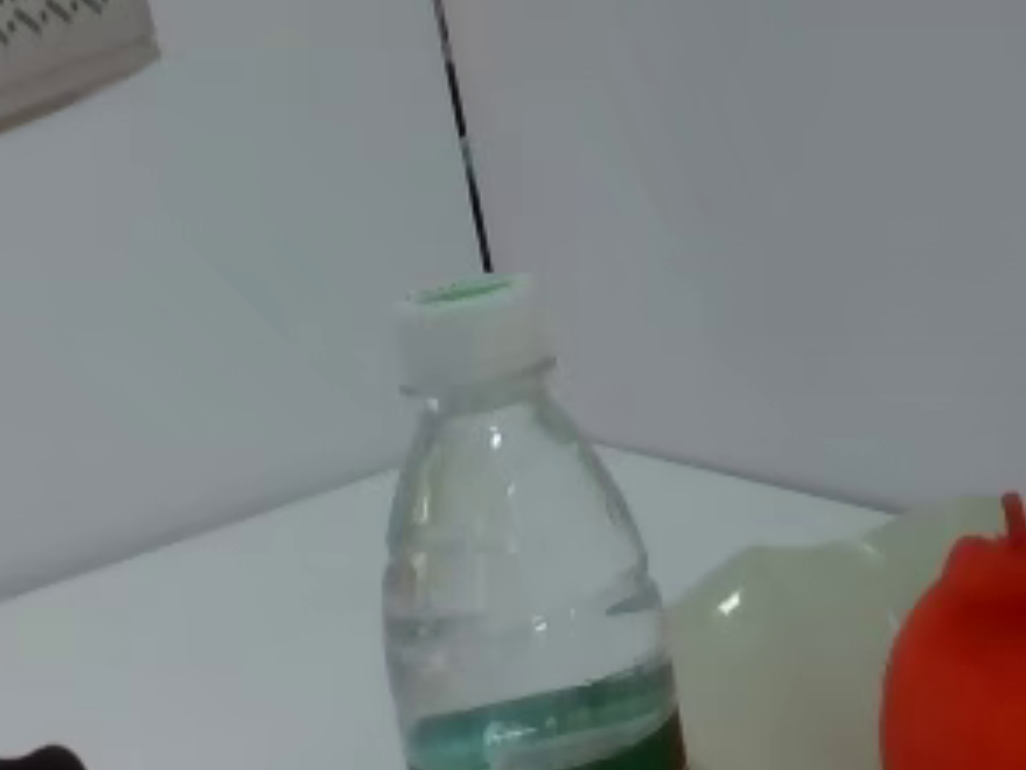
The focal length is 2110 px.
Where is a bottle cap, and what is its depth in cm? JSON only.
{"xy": [474, 334], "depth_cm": 43.0}
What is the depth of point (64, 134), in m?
0.925
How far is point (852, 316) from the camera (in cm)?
80.3
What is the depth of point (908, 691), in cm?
53.8
